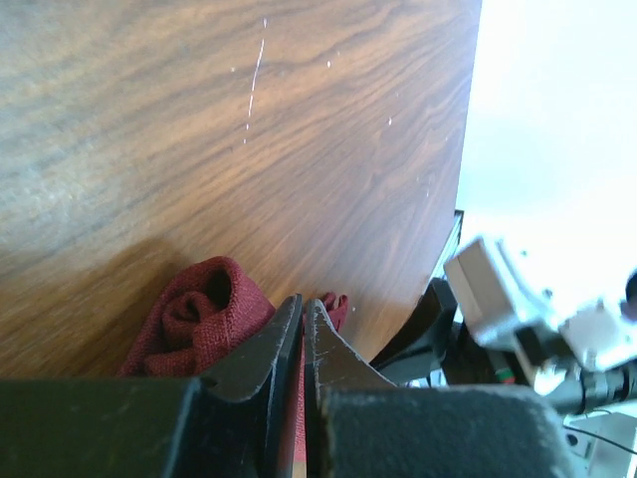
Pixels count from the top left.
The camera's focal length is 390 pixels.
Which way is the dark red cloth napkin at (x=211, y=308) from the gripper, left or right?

Left.

